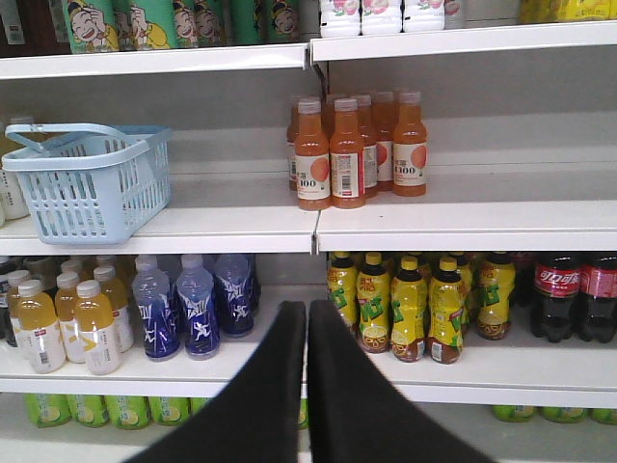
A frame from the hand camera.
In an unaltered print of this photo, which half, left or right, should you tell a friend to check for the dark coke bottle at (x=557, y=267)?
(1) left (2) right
2
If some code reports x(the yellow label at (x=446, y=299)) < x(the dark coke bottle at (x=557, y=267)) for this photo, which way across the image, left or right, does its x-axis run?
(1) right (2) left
1
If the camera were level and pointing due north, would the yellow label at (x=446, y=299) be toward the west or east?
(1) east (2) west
1
